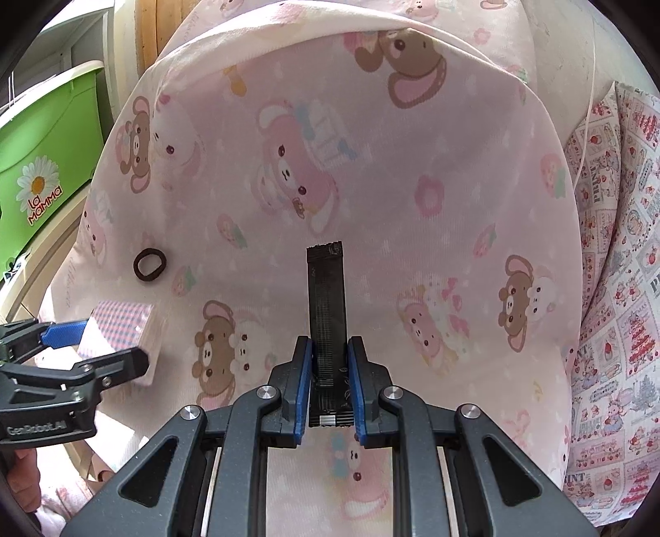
less depth (the spot at (367, 431) vs the spot at (295, 492)): the spot at (367, 431)
the spot at (493, 314) or the spot at (447, 102) nearer camera: the spot at (447, 102)
depth of the spot at (257, 119): 13.2 centimetres
